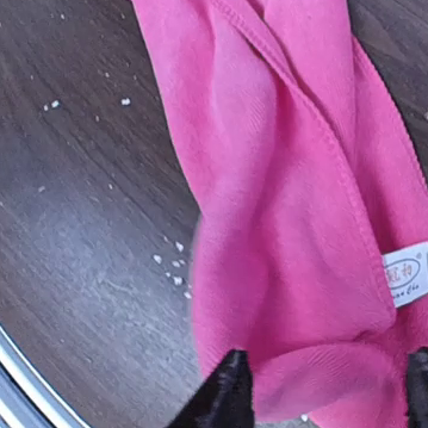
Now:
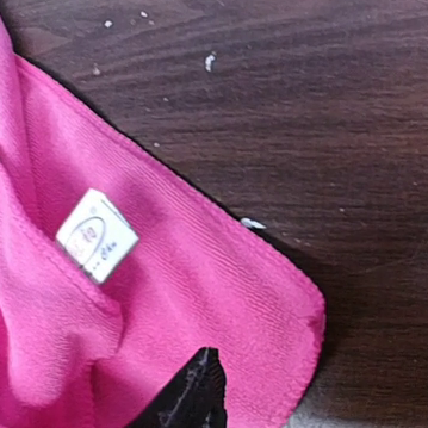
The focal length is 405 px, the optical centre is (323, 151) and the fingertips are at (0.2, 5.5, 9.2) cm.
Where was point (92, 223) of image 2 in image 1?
[412, 264]
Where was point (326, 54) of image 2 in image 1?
out of view
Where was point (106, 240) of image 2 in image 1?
[414, 281]
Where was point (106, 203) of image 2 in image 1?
out of view
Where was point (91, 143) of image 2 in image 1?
[410, 182]
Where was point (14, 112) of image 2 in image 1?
[350, 99]
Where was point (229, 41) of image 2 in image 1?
out of view
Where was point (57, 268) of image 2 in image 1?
[375, 280]
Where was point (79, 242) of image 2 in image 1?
[398, 271]
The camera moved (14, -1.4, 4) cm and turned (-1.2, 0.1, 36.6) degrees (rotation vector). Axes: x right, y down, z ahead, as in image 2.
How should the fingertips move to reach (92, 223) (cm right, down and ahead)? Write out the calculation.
Match in image 1: (412, 264)
Lens distortion: too large to triangulate
Depth by eye ≈ 12.5 cm
Right of the camera ≈ -8.1 cm
Down from the camera ≈ 2.5 cm
From the fingertips = (right, down, depth) - fingertips = (-8.1, 2.5, 12.5) - (0.2, 5.5, 9.2) = (-8.3, -3.0, 3.3) cm
Between the fingers? no
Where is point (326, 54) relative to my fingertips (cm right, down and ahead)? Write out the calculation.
Match in image 1: out of view, so can't triangulate
Depth by eye ≈ 15.4 cm
Right of the camera = (x - centre x) · depth / focal length = (326 - 323) · 15.4 / 405 = 0.1 cm
Down from the camera = (y - centre y) · depth / focal length = (54 - 151) · 15.4 / 405 = -3.7 cm
From the fingertips = (right, down, depth) - fingertips = (0.1, -3.7, 15.4) - (0.2, 5.5, 9.2) = (-0.1, -9.2, 6.2) cm
Between the fingers? no
